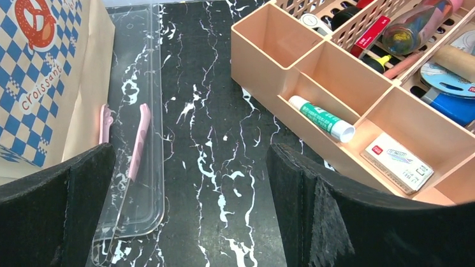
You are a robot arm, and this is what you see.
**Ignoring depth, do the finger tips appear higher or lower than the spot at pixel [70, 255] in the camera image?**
higher

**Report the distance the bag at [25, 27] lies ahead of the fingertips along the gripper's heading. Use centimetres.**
10.2

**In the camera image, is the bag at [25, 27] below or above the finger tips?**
above

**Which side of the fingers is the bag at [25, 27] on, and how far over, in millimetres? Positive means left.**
124

